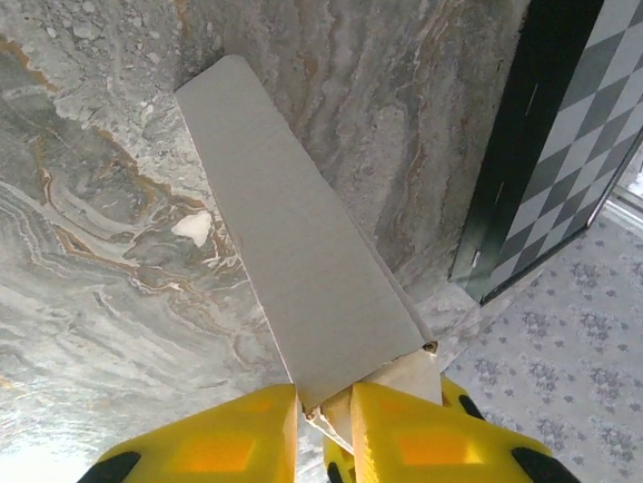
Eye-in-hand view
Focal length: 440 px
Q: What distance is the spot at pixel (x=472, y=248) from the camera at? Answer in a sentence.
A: The image puts the spot at pixel (x=472, y=248) at a depth of 0.397 meters.
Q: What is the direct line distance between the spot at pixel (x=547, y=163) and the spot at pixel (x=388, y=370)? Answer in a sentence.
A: The Euclidean distance from the spot at pixel (x=547, y=163) to the spot at pixel (x=388, y=370) measures 0.267 meters.
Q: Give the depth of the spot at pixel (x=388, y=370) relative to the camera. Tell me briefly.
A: The spot at pixel (x=388, y=370) sits 0.099 meters from the camera.
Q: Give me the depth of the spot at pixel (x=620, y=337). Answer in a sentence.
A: Judging by eye, the spot at pixel (x=620, y=337) is 0.688 meters from the camera.
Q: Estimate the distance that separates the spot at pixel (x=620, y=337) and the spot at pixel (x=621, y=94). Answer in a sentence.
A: The spot at pixel (x=620, y=337) and the spot at pixel (x=621, y=94) are 0.524 meters apart.
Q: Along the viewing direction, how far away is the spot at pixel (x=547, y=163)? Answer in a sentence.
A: The spot at pixel (x=547, y=163) lies at roughly 0.307 meters from the camera.
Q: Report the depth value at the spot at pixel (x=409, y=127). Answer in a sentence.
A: The spot at pixel (x=409, y=127) lies at roughly 0.259 meters from the camera.
